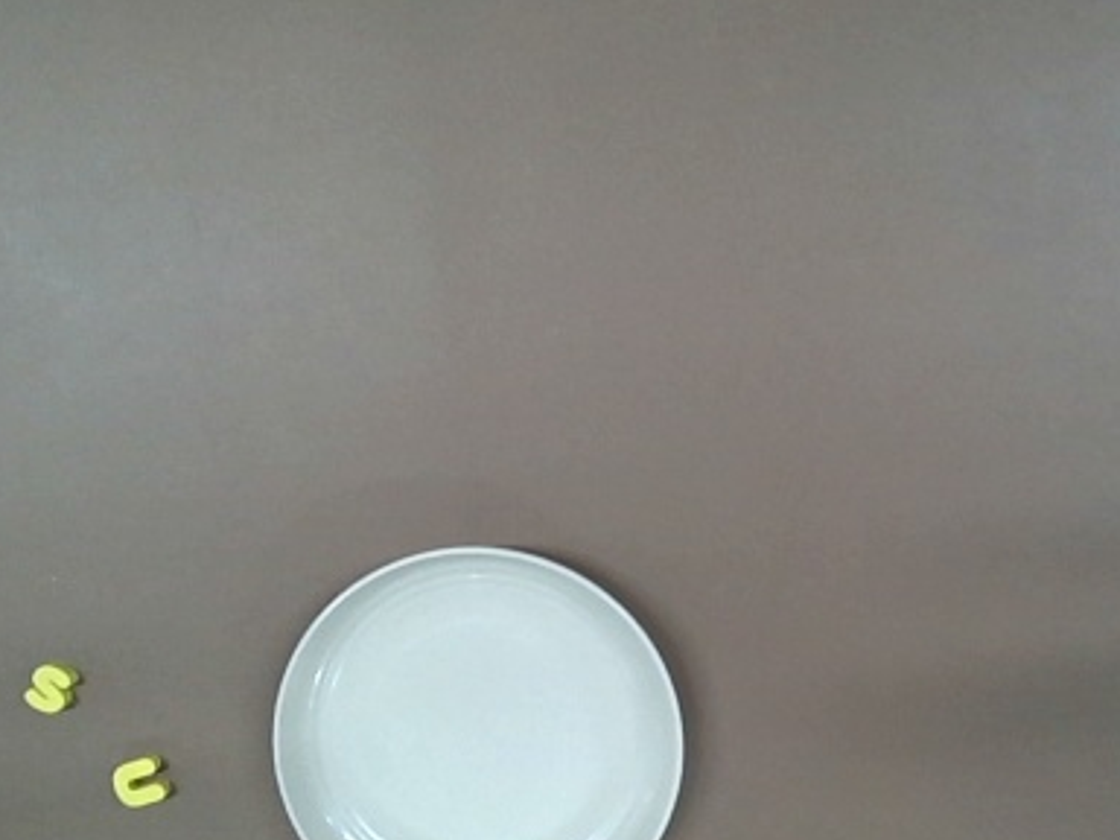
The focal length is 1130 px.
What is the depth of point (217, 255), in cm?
53.5
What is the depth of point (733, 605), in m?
0.553
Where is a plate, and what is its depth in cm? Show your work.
Position in the image: (476, 718)
Opposite edges: (275, 743), (681, 743)
Apparent span = 681 − 275 = 406 px
True span ≈ 19.7 cm
Distance from the camera = focal length × true span / apparent span = 1130 × 19.7 / 406 = 54.8 cm
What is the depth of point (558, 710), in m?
0.558
